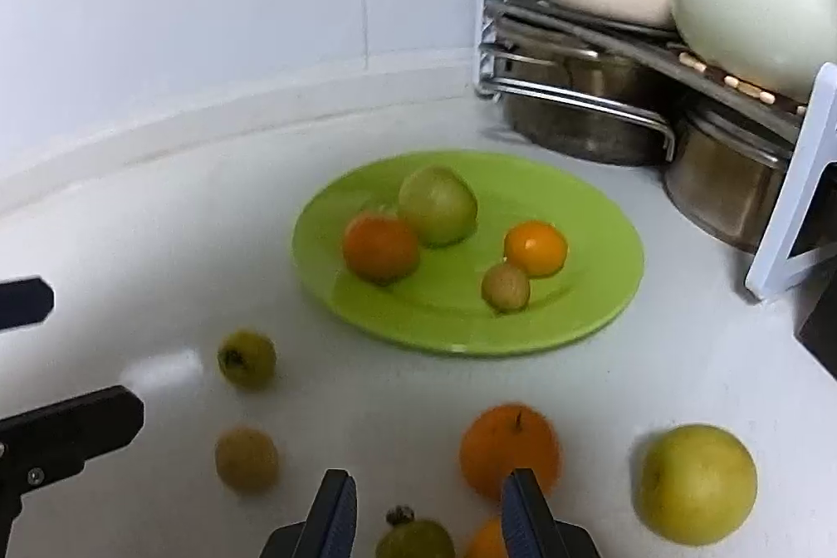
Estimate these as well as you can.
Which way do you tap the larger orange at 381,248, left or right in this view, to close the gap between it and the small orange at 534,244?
Right.
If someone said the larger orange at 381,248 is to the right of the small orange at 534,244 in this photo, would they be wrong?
Yes.
